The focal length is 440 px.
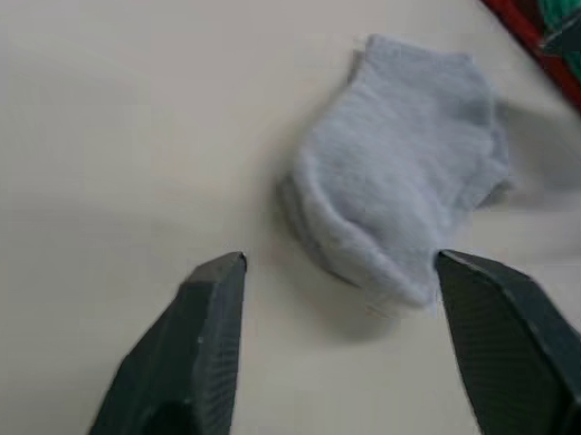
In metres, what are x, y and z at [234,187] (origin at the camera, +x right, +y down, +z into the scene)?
(-0.020, -0.010, 0.156)

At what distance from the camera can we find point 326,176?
0.175 m

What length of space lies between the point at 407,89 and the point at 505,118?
8.1cm

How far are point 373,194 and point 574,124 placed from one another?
22.2 centimetres

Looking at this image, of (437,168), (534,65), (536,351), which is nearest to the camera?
(536,351)

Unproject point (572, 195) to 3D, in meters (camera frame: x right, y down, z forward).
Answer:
(0.177, -0.014, 0.273)

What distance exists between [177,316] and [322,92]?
0.490ft

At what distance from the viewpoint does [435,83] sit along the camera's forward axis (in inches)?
9.47

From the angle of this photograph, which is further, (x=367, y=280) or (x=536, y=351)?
(x=367, y=280)

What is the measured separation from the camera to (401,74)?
0.752 feet

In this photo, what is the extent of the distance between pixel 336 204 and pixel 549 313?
0.362 ft

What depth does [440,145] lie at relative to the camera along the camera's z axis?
22.1 cm

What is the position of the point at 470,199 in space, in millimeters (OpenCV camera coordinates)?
(89, -9, 216)

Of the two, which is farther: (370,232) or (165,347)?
(370,232)

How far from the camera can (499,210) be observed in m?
0.228

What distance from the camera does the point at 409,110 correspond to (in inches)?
8.66

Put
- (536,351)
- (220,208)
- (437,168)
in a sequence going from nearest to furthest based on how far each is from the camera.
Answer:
(536,351) → (220,208) → (437,168)

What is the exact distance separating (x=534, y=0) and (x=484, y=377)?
37.4cm

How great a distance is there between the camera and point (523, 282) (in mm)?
73

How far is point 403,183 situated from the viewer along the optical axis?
0.196 m

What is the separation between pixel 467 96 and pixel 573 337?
0.712 ft

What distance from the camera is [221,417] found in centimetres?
6.8

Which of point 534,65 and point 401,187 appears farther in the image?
point 534,65
